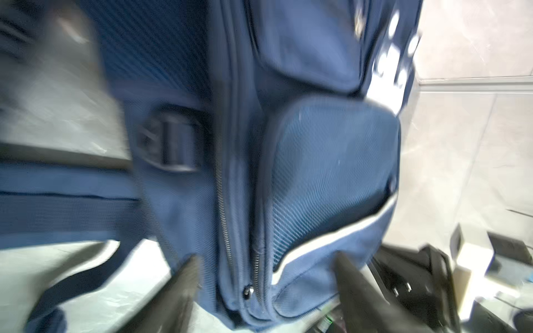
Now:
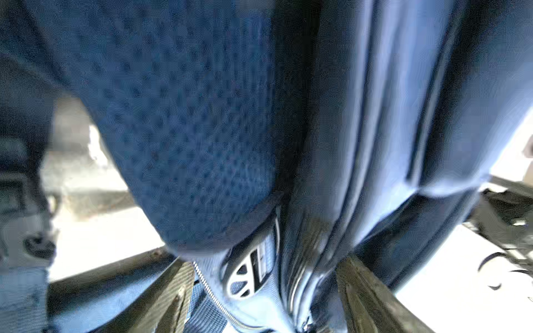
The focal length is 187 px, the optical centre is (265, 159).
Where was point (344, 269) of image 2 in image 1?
on the gripper
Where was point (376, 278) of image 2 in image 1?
moved
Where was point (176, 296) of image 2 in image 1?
moved
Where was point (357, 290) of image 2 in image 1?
on the gripper
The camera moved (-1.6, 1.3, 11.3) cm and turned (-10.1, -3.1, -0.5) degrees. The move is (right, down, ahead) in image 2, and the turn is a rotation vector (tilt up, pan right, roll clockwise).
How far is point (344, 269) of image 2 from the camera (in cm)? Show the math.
Match in image 1: it moves with the camera, so can't triangulate
Depth by eye ≈ 8.4 cm
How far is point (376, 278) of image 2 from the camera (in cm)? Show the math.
Match in image 1: it moved, so can't triangulate
Depth by eye ≈ 7.0 cm
